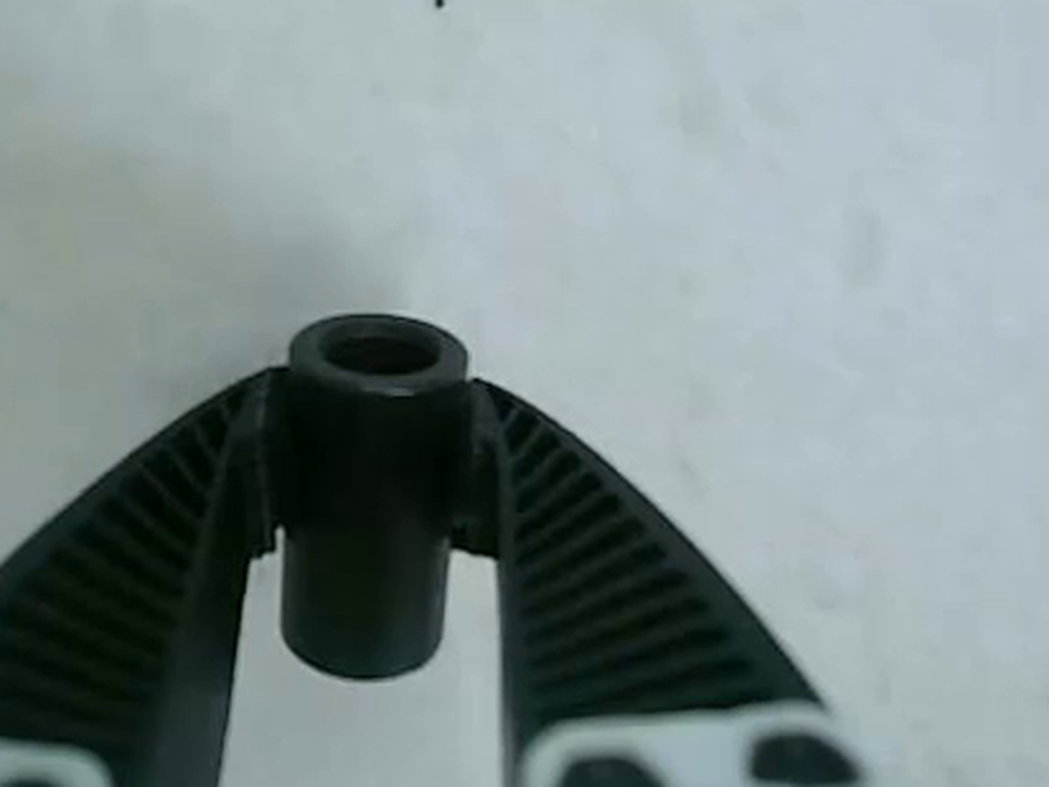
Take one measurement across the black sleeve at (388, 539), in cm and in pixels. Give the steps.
Actual size: about 4.0 cm
Endpoints: (388, 316), (388, 679)
Apparent size = 679 - 316 = 363 px
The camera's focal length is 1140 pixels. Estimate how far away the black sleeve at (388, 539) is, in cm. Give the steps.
Depth = focal length * actual size / apparent size = 1140 * 4.0 / 363 = 12.6 cm
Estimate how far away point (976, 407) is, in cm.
14.4
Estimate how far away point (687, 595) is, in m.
0.094
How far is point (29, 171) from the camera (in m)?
0.133
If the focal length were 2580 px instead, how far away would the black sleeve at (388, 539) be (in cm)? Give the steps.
Depth = focal length * actual size / apparent size = 2580 * 4.0 / 363 = 28.4 cm
